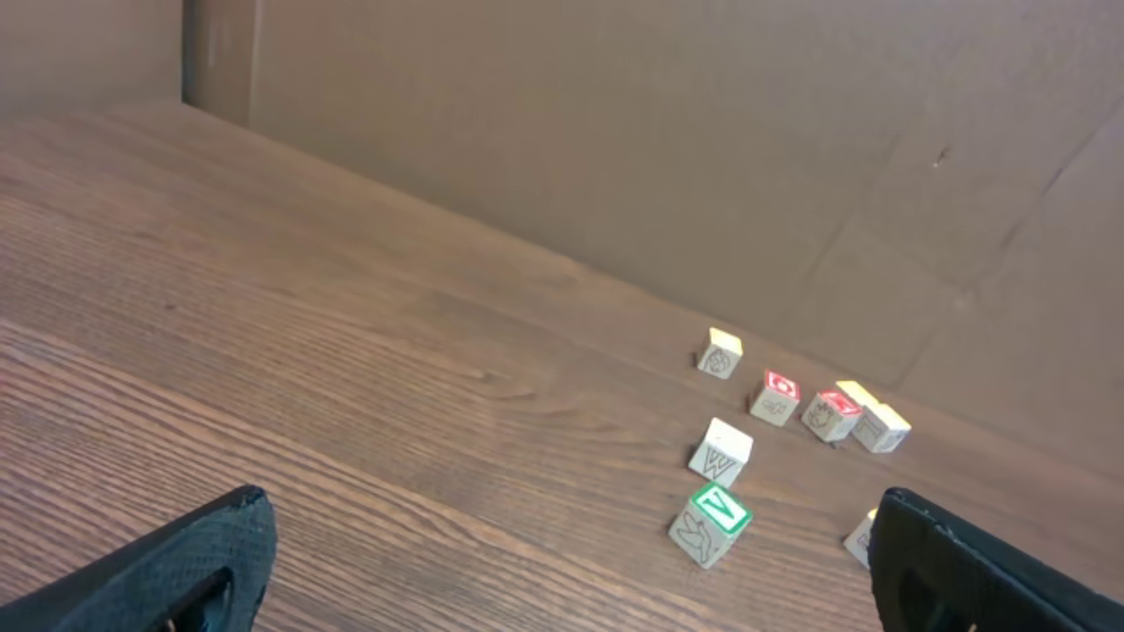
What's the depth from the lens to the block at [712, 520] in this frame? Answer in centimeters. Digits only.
31.1
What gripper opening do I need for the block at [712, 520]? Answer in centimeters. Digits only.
4.1
